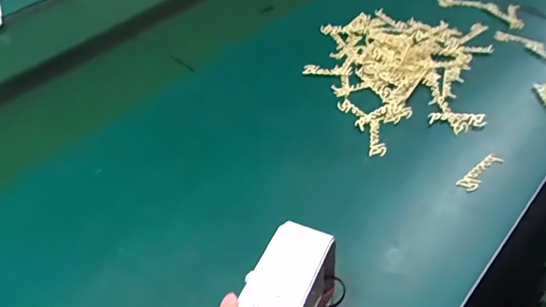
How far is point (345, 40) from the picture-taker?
66.5 centimetres

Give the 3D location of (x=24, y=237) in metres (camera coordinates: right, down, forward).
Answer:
(-0.338, 0.114, 0.622)

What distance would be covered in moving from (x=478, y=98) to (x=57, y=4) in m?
0.744

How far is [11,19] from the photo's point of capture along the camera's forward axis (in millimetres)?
800

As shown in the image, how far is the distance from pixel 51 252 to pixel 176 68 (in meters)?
0.309

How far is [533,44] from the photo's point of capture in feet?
2.082

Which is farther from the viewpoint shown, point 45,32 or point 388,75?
point 45,32

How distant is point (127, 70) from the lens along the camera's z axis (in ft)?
2.095

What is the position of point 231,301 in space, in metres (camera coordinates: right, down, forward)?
(-0.027, 0.096, 0.291)

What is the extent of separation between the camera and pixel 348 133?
1.742ft

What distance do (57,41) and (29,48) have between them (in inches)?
2.04

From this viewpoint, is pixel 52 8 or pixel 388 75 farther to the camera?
pixel 52 8

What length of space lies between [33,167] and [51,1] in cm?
35.7

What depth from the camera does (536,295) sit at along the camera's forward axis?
2.228 ft

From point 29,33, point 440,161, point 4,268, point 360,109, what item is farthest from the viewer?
point 29,33

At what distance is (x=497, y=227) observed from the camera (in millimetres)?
461

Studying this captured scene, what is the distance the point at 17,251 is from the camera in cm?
61.7

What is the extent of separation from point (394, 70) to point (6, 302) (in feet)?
1.952

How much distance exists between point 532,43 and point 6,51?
2.874 feet

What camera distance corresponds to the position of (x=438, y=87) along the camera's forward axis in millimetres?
574

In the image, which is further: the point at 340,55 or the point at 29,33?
the point at 29,33

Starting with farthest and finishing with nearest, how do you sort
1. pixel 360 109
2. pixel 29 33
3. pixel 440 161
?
1. pixel 29 33
2. pixel 360 109
3. pixel 440 161

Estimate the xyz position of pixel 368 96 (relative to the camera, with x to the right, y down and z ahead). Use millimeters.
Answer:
(122, -72, 570)
